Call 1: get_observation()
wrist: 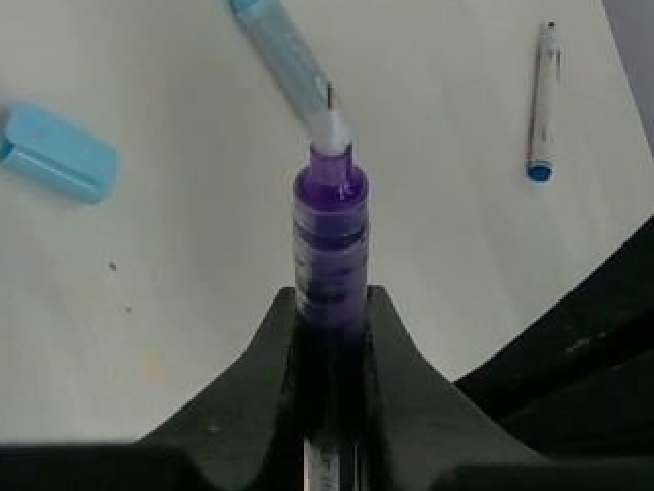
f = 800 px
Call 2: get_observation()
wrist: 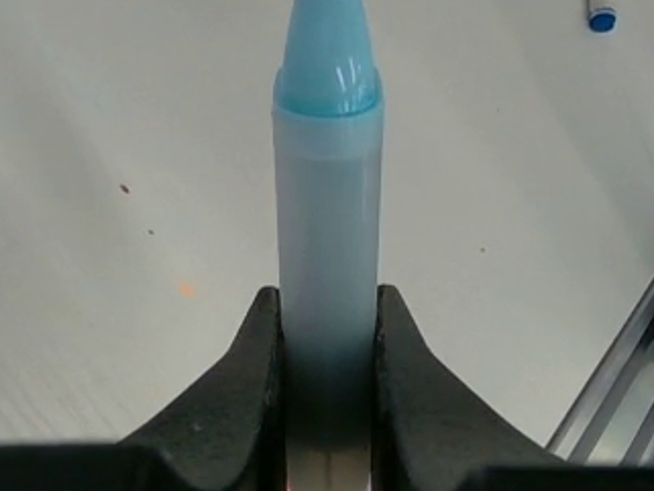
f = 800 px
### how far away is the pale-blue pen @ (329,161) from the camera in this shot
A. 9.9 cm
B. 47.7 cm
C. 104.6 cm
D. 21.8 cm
A.

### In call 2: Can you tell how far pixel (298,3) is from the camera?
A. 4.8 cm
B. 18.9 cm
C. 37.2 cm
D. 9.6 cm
D.

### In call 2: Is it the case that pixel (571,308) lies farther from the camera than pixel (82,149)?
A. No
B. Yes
B.

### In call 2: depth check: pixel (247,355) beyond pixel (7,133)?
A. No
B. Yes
A.

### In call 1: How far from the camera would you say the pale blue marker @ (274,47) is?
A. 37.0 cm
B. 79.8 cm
A.

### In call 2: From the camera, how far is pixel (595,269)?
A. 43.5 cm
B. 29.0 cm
A.

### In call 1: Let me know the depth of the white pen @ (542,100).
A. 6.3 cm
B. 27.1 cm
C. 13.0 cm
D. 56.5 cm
D.

